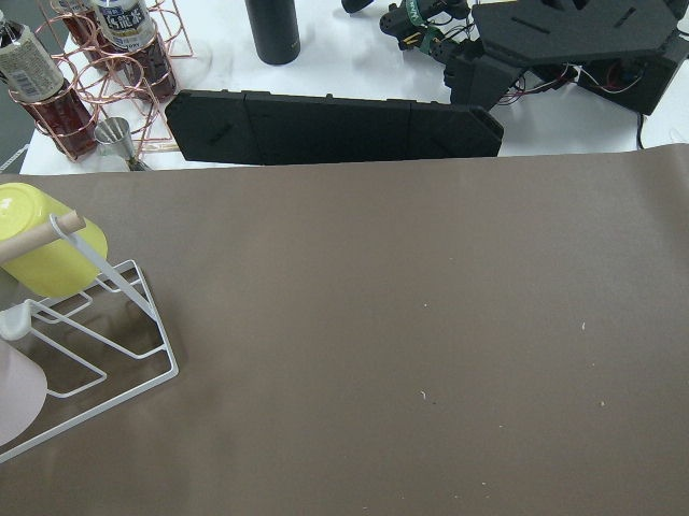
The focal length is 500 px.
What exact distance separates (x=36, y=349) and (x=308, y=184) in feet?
1.036

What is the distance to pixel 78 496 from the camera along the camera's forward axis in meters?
0.416

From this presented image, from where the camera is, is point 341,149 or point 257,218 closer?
point 257,218

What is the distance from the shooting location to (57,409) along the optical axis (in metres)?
0.449

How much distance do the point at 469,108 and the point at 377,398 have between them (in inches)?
12.49

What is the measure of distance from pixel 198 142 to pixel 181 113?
0.047m

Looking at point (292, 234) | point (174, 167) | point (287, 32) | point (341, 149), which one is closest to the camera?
point (292, 234)

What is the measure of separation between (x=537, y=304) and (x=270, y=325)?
25.6 cm

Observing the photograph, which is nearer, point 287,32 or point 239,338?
point 239,338

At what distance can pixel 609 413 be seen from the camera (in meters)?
0.431

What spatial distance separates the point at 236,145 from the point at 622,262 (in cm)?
45.2

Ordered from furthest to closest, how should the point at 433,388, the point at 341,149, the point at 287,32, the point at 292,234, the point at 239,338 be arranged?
the point at 287,32
the point at 341,149
the point at 292,234
the point at 239,338
the point at 433,388

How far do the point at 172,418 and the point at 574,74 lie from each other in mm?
688

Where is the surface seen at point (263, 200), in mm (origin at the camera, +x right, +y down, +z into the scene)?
(-89, -66, 546)

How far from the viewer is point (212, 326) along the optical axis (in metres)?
0.482

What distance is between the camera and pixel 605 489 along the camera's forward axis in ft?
1.324

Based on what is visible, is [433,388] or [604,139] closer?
[433,388]

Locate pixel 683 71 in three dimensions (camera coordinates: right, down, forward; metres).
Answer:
(0.512, -0.288, 0.753)

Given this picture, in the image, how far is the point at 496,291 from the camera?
1.596 ft

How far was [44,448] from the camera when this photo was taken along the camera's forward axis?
434 millimetres

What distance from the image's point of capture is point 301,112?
558 mm

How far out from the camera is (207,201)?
21.59 inches

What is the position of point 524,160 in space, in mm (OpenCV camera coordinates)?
(200, -112, 557)
